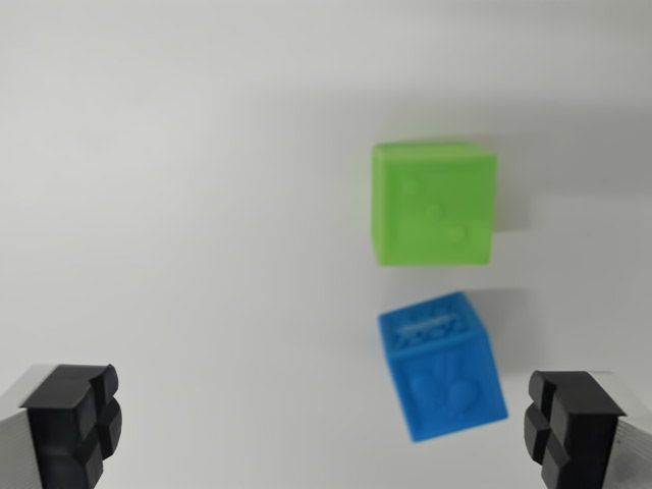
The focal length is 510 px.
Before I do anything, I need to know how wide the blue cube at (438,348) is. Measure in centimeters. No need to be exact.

I'd put it at 5cm.

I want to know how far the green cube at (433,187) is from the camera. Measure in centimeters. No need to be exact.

It's roughly 24cm from the lens.

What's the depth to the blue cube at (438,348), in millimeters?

About 267mm from the camera.

